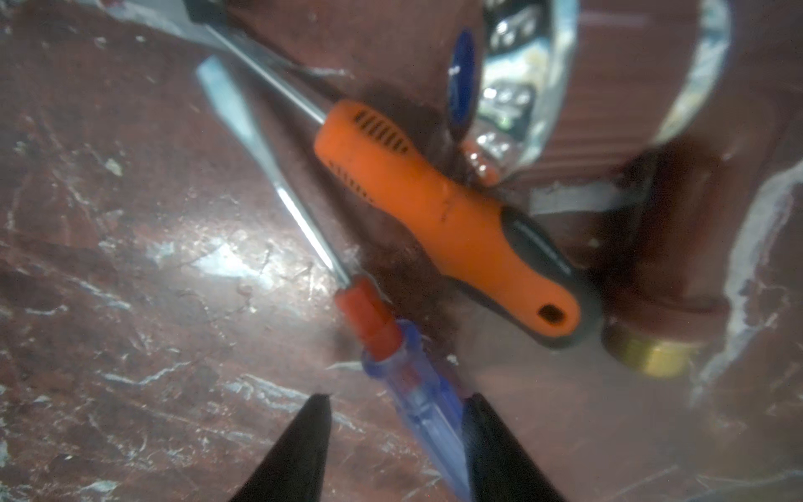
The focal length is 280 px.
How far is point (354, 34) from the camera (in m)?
0.070
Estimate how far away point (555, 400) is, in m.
0.114
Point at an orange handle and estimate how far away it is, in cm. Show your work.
Pixel: (486, 246)
Edges: (325, 122), (591, 327)
Apparent size = sqrt((591 - 325)^2 + (327 - 122)^2) = 336 px
Actual size: about 7.9 cm
Depth = focal length * actual size / apparent size = 280 * 7.9 / 336 = 6.6 cm
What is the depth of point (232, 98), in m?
0.076
